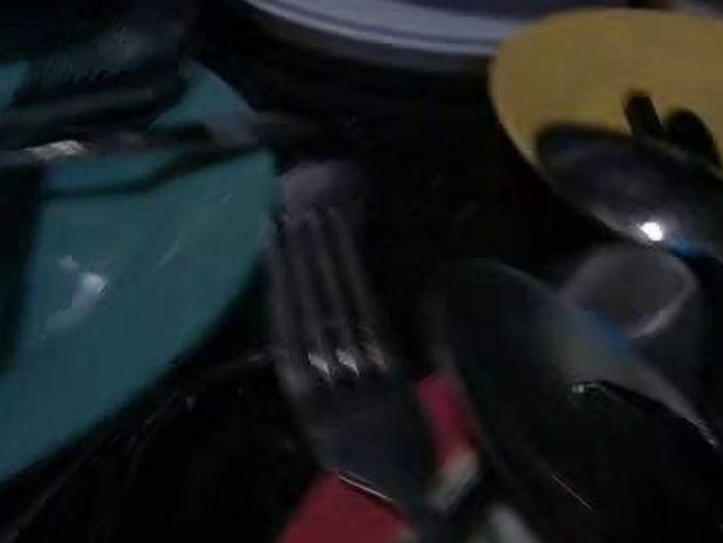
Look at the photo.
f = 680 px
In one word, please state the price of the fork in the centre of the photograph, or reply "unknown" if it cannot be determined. Unknown
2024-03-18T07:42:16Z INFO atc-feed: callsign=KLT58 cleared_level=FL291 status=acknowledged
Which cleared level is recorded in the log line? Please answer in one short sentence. The recorded cleared level is FL291.
The spoon at (647, 201) closer than the fork at (341, 358)? No
What is the direct line distance between the surface at (142, 259) and the fork at (341, 358)? Give it in mm. Roughly 76 mm
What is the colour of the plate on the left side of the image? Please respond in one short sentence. The plate on the left is teal.
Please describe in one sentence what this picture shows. The picture shows a dim, slightly blurred close-up of forks, spoons and coloured plates gathered on a dark surface.
